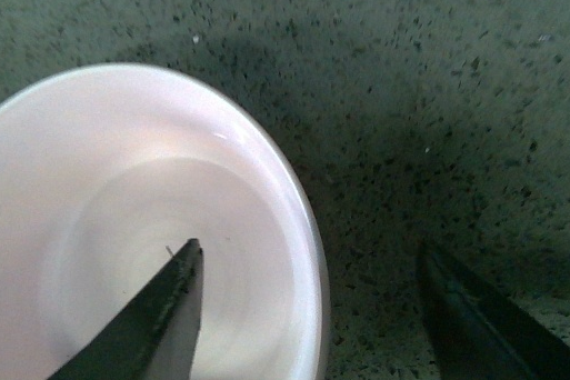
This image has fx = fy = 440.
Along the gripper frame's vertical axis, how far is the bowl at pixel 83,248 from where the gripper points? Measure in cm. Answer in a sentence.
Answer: The up/down move of the end effector in its own frame that lines it up with the bowl at pixel 83,248 is 3.4cm down.
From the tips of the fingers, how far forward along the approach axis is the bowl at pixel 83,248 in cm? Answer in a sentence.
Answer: In the gripper's forward direction, the gap from the tips to the bowl at pixel 83,248 measures 3.8cm.
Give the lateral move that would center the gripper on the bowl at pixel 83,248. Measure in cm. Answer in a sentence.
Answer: The lateral shift required before the jaws line up with the bowl at pixel 83,248 is 7.2cm left.
